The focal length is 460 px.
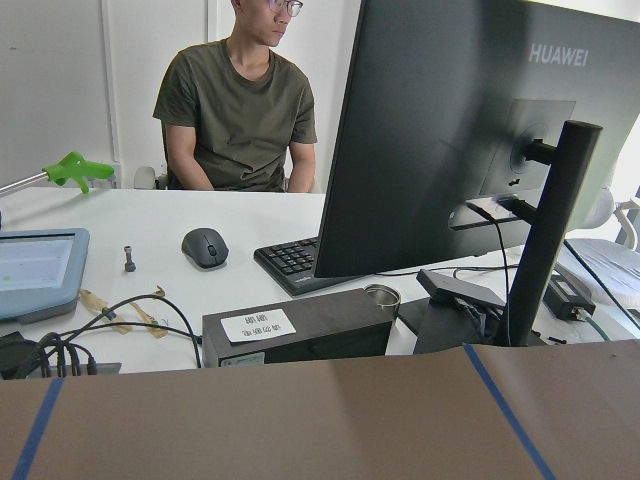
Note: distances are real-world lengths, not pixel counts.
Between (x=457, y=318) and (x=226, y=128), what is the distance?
100.1cm

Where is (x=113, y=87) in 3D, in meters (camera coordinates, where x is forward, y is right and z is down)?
(2.025, -0.910, -0.662)

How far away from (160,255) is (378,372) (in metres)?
0.489

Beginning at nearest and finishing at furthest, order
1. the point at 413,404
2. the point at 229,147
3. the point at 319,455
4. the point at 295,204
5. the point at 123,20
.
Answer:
the point at 319,455 < the point at 413,404 < the point at 295,204 < the point at 229,147 < the point at 123,20

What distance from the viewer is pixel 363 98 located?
0.435 m

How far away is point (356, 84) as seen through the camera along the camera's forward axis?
16.76 inches

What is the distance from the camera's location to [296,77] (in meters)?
1.474

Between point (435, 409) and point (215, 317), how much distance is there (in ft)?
0.913

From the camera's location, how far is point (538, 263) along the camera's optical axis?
22.31 inches

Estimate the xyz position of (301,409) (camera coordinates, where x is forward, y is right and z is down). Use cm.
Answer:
(40.5, -1.7, 15.0)

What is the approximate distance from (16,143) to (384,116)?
7.020 feet

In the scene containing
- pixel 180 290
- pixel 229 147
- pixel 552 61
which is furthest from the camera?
pixel 229 147

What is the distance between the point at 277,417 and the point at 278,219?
24.20 inches

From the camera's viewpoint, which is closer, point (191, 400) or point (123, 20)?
point (191, 400)

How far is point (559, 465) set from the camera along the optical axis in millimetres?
383

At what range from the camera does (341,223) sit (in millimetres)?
506

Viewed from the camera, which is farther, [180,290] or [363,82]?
[180,290]

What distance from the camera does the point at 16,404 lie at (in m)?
0.374

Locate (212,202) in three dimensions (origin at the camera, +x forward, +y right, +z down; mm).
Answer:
(1014, -238, -79)

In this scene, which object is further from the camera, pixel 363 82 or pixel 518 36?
pixel 518 36

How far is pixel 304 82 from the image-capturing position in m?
1.488

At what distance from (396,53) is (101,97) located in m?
1.964

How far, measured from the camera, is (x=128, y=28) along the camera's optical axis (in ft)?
6.353
